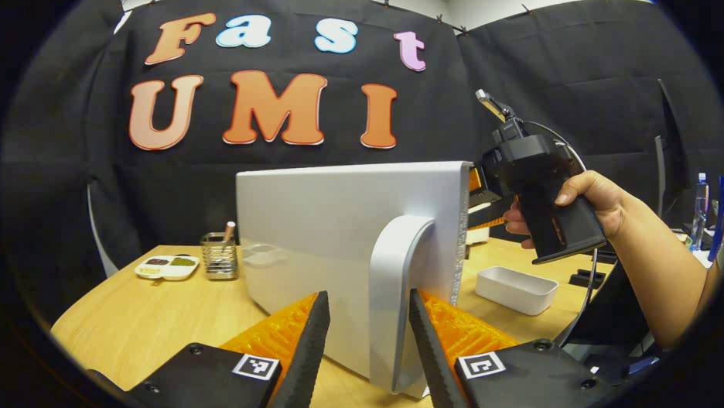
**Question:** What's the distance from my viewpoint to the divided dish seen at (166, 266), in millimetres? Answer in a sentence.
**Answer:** From the viewpoint of this photo, the divided dish seen at (166, 266) is 460 mm away.

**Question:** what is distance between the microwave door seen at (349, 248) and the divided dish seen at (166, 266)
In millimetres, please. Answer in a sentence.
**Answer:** A straight line from the microwave door seen at (349, 248) to the divided dish seen at (166, 266) would be 575 mm long.

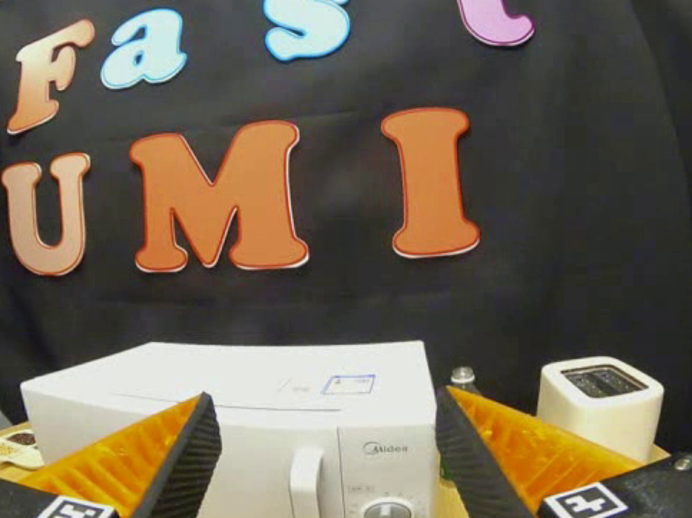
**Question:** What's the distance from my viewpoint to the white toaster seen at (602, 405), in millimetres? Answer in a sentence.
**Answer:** From the viewpoint of this photo, the white toaster seen at (602, 405) is 463 mm away.

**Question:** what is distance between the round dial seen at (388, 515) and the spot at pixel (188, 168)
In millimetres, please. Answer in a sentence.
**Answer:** A straight line from the round dial seen at (388, 515) to the spot at pixel (188, 168) would be 822 mm long.

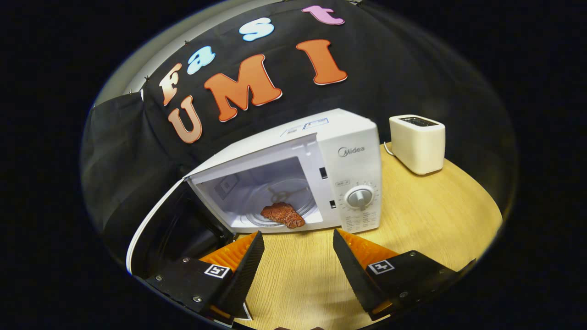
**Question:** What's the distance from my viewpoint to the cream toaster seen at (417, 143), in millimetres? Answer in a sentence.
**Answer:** From the viewpoint of this photo, the cream toaster seen at (417, 143) is 298 mm away.

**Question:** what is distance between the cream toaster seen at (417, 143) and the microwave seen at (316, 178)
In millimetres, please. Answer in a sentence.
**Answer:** A straight line from the cream toaster seen at (417, 143) to the microwave seen at (316, 178) would be 324 mm long.

